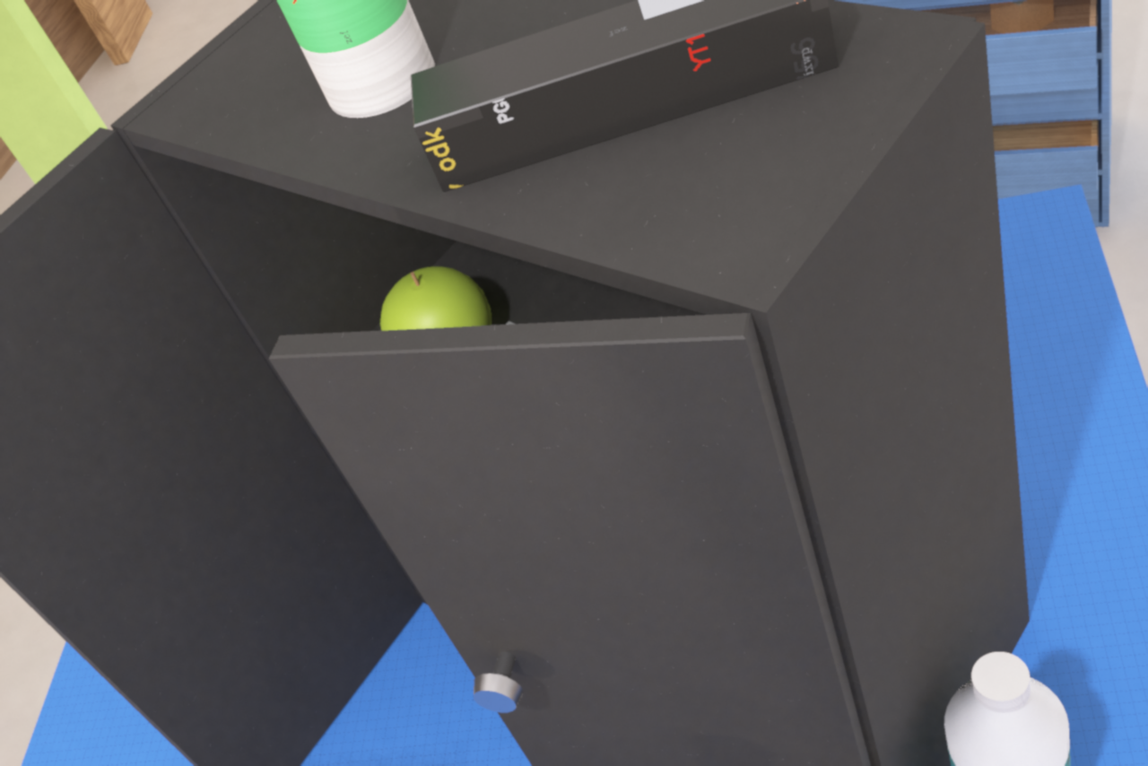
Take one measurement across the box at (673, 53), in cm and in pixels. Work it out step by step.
Actual span ~ 19.0 cm
Endpoints: (417, 135), (828, 4)
Span in the image = sqrt((828 - 417)**2 + (135 - 4)**2) = 431 px
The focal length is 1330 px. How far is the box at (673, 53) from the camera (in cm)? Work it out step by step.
Distance from the camera = focal length * actual span / span in the image = 1330 * 19.0 / 431 = 58.6 cm
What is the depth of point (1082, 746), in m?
0.86
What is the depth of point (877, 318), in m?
0.59
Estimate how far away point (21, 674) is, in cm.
228.7
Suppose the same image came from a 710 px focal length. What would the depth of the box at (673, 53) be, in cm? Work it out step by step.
Distance from the camera = focal length * actual span / span in the image = 710 * 19.0 / 431 = 31.3 cm
